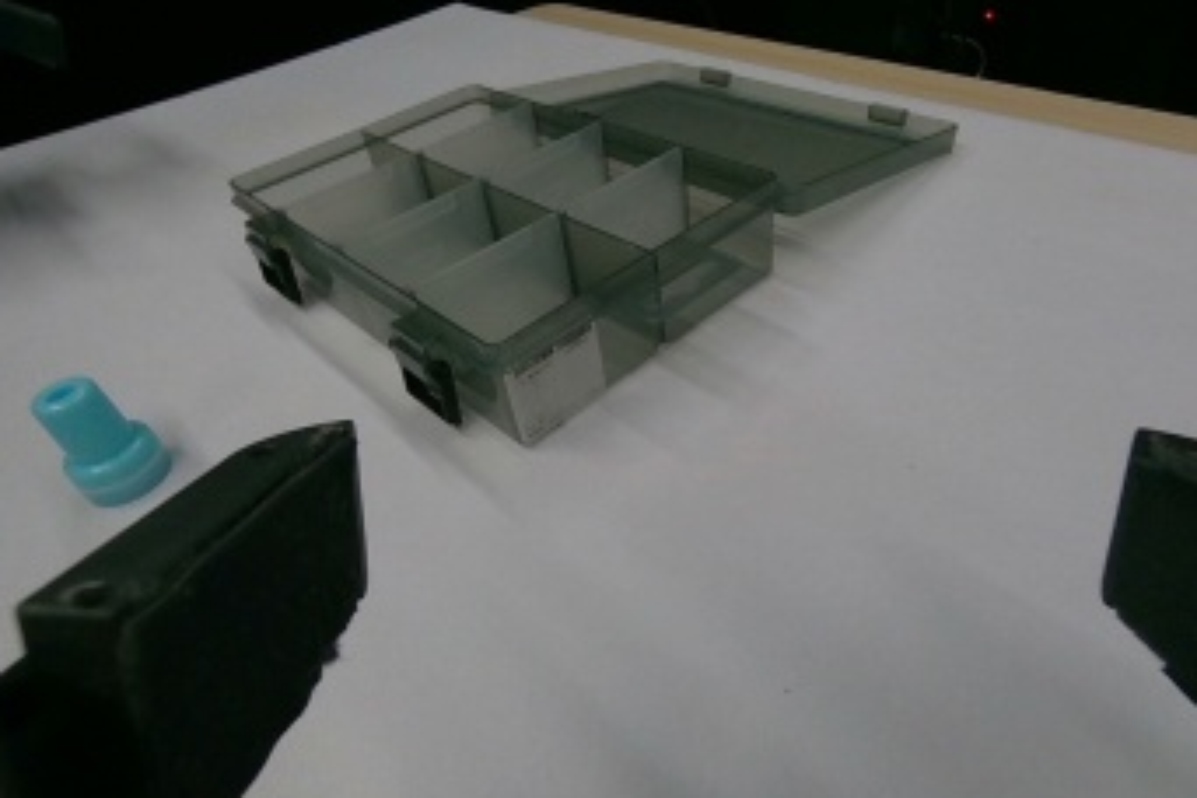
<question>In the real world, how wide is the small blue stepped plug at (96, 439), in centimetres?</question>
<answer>Maybe 2.4 centimetres.</answer>
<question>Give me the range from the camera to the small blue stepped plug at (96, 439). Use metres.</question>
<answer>Roughly 0.230 metres.</answer>
